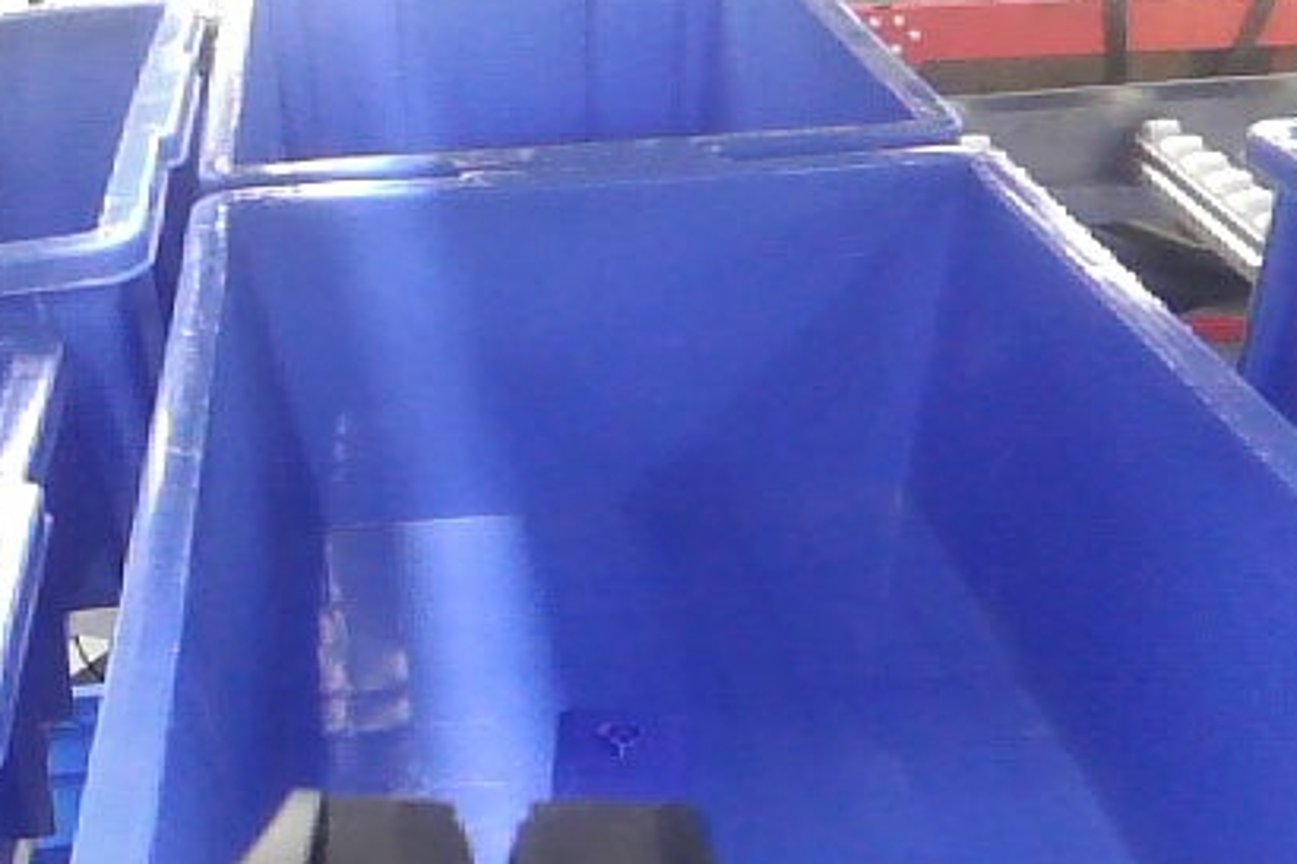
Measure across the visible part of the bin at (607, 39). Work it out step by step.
Real size ~ 34.5 cm
Edge pixels: (216, 63), (860, 24)
Apparent size = sqrt((860 - 216)**2 + (63 - 24)**2) = 645 px
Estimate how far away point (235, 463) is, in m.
0.55
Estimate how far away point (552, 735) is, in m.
0.63
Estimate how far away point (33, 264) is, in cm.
57.2
